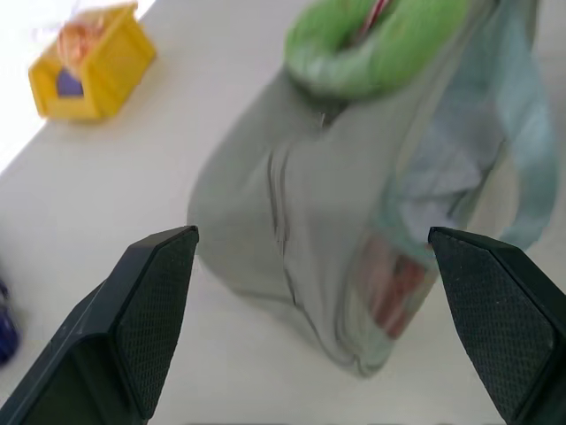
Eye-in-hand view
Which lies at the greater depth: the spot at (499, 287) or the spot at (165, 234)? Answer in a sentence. Of the spot at (499, 287) and the spot at (165, 234), the more distant from the viewpoint is the spot at (165, 234).
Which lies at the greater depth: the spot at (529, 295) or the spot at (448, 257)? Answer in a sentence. Of the spot at (529, 295) and the spot at (448, 257), the more distant from the viewpoint is the spot at (448, 257).
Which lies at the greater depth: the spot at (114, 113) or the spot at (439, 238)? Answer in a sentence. Of the spot at (114, 113) and the spot at (439, 238), the more distant from the viewpoint is the spot at (114, 113).
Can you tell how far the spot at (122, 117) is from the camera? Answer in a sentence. The spot at (122, 117) appears at a camera distance of 0.477 m.
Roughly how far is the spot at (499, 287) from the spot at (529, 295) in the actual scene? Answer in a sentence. The actual distance between the spot at (499, 287) and the spot at (529, 295) is close to 0.007 m.
